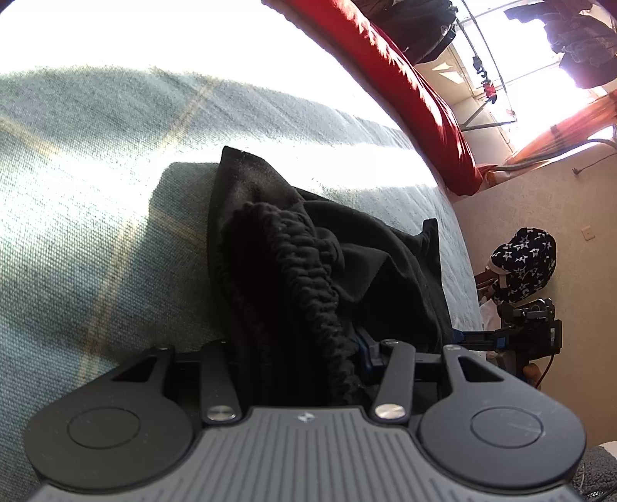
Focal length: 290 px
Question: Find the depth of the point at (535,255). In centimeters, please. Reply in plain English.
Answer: The scene depth at the point at (535,255) is 107.6 centimeters.

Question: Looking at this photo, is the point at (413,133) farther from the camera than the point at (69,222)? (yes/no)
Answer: Yes

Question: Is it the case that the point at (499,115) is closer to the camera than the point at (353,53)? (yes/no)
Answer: No

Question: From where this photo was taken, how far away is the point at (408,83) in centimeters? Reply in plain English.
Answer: From the viewpoint of this photo, the point at (408,83) is 61.0 centimeters away.

